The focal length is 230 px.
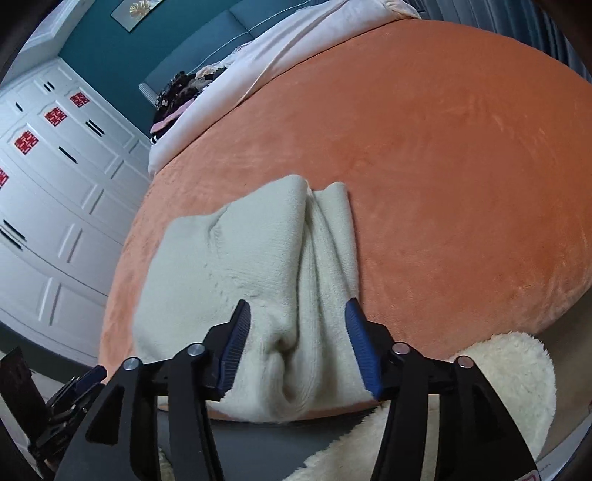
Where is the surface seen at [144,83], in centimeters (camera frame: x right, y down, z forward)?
(-131.6, -142.0, 122.9)

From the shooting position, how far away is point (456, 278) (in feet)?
0.487

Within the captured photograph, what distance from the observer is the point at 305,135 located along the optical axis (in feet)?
1.228

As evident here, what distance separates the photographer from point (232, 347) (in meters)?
0.082

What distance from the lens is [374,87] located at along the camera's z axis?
356mm

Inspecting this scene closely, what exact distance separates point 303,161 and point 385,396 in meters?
0.329

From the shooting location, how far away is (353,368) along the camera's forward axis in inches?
5.54

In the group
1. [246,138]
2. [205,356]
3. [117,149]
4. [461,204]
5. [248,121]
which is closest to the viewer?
[205,356]

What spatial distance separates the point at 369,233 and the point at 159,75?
2.128 meters

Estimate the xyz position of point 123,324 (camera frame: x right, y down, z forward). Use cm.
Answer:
(-43.3, 18.3, 42.5)

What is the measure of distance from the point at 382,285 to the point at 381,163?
151mm

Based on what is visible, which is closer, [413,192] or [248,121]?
[413,192]

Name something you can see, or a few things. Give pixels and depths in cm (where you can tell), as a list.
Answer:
- garment (241, 266): 19.3 cm
- fluffy cream throw (500, 389)

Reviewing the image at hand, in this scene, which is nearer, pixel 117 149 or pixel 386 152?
pixel 386 152

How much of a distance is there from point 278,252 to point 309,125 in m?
0.316

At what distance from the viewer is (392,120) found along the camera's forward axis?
27.9 centimetres

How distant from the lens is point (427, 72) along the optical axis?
0.995 feet

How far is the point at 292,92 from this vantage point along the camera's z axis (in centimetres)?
56.4
